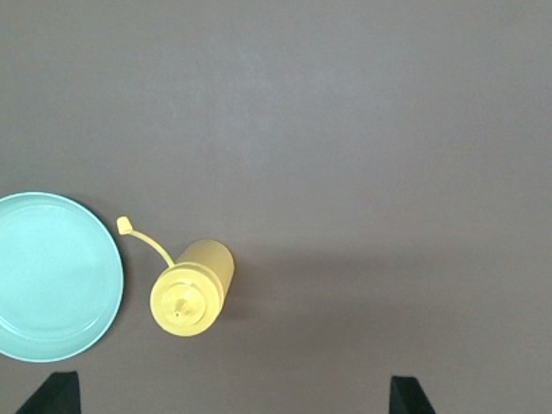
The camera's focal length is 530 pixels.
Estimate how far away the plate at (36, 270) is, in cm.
62.1
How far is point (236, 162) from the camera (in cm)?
61.6
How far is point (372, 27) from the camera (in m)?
0.60
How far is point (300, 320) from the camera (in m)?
0.63
